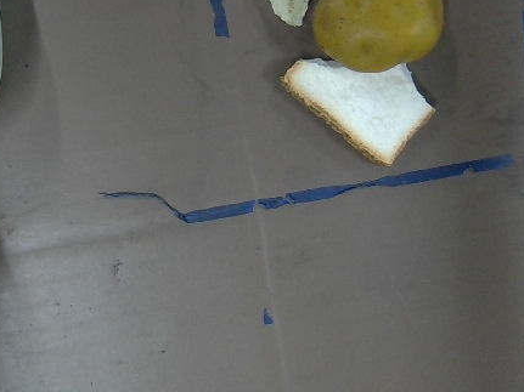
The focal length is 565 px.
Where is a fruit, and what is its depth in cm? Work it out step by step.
Location: (379, 17)
Edges: (313, 36), (444, 8)
Size in pixels = √((444 − 313)² + (36 − 8)²) = 134 px
Actual size ≈ 9.1 cm
Distance = focal length × actual size / size in pixels = 565 × 9.1 / 134 = 38.4 cm
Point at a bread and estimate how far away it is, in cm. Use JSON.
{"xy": [360, 108], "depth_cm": 43.3}
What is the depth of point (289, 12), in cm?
42.0
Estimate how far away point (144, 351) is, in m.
0.479
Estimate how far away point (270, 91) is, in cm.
44.4
